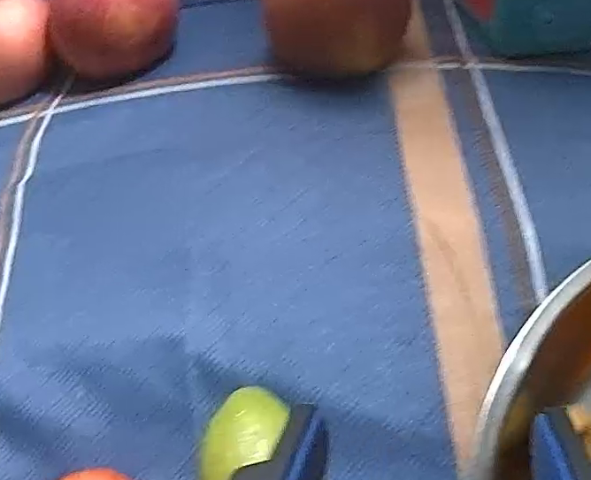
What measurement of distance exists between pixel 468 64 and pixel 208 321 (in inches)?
7.45

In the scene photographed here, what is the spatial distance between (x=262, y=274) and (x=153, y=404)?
0.07m

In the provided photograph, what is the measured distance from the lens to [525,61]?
0.27 meters

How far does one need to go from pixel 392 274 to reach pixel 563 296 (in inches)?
2.61

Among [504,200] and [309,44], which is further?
[309,44]

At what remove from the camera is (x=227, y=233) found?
22.5 cm

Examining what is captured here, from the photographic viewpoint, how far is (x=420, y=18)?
30.2cm

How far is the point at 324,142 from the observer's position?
246 millimetres

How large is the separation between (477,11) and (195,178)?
185 millimetres

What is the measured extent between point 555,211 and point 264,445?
0.15m

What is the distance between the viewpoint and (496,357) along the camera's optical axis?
18.3 cm

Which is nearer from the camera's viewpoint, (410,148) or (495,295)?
(495,295)

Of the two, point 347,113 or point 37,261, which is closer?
point 37,261

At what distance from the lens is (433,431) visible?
0.564ft

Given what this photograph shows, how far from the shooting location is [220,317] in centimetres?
20.4

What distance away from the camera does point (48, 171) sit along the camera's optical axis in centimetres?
26.1

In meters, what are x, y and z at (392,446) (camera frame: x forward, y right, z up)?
(0.171, 0.031, -0.070)

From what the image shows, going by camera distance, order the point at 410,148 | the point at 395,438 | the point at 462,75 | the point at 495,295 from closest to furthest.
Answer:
the point at 395,438 → the point at 495,295 → the point at 410,148 → the point at 462,75

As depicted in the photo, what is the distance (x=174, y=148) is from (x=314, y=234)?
0.286 feet

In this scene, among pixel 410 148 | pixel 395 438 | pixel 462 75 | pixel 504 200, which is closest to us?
pixel 395 438

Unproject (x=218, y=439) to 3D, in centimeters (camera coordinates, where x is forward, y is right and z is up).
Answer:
(15.5, -2.5, -5.9)

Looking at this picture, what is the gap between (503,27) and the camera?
0.26m

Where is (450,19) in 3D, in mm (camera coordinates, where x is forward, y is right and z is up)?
(301, 88, 136)
